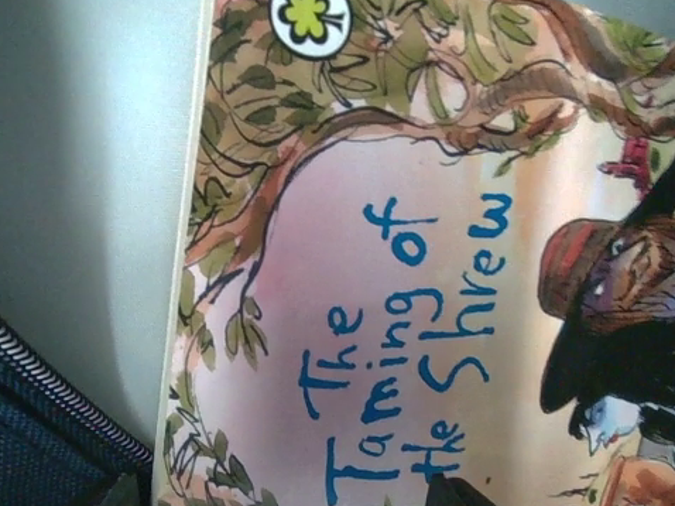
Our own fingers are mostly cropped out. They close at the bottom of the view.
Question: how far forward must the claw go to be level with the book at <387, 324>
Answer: 0.9 in

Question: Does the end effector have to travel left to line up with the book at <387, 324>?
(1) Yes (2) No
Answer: (2)

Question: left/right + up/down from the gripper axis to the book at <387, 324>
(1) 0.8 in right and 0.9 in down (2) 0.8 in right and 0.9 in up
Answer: (2)

